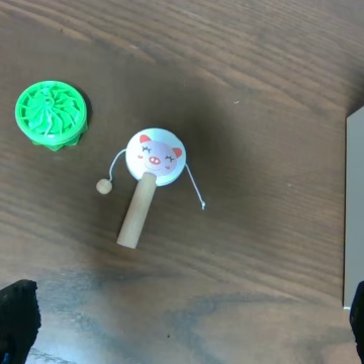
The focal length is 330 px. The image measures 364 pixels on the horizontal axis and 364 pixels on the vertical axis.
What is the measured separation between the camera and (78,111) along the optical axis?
256 mm

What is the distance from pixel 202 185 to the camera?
0.284 metres

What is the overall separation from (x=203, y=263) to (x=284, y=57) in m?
0.226

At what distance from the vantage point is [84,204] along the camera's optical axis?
262mm

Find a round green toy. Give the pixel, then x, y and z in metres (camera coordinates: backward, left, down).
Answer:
(52, 112), at (-0.249, 0.098, -0.052)

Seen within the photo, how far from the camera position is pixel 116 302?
246mm

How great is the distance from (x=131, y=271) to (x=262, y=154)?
15.5 cm

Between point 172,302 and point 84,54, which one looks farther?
point 84,54

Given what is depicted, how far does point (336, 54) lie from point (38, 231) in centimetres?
34.4

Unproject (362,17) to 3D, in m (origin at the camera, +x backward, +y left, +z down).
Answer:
(-0.376, -0.212, -0.193)

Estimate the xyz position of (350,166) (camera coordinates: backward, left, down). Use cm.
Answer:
(-31.0, -16.2, -1.5)

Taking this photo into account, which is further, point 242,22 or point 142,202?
point 242,22

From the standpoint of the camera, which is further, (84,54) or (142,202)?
(84,54)

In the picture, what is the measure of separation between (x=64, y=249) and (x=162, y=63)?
0.613 feet

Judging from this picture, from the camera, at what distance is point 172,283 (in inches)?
10.13

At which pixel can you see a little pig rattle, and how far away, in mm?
(153, 156), 271 mm

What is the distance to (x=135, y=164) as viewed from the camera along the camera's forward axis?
0.873 ft

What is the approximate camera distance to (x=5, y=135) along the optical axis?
26.5 centimetres

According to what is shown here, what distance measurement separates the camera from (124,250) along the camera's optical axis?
25.8cm
